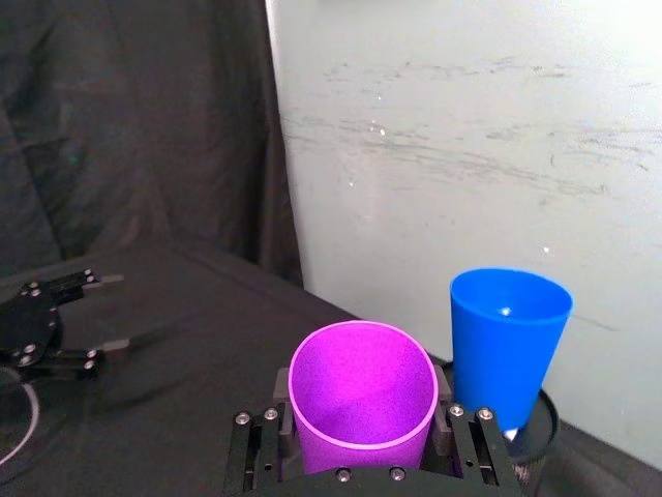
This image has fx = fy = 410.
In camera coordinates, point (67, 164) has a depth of 0.685 m.
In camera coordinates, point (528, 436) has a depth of 0.232 m.
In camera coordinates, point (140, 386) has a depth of 0.418 m.
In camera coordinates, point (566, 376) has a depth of 0.627 m.
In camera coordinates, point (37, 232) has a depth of 0.674 m.
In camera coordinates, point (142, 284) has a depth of 0.626 m.
